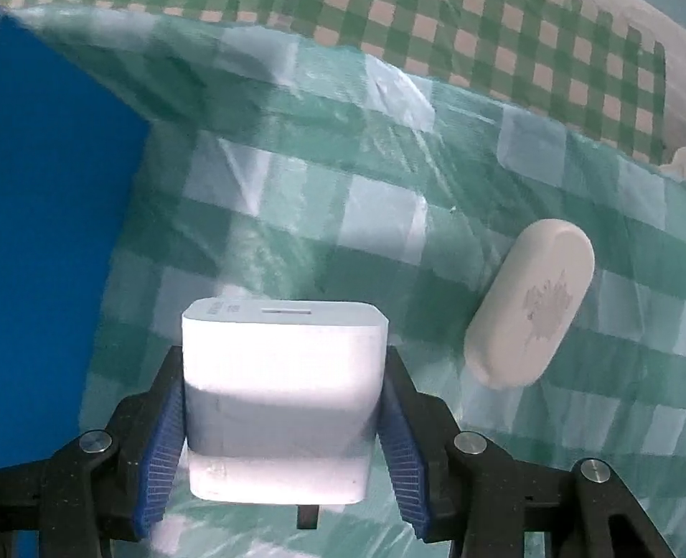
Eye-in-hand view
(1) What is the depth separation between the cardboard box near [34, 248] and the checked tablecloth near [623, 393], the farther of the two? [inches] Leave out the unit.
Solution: 3.4
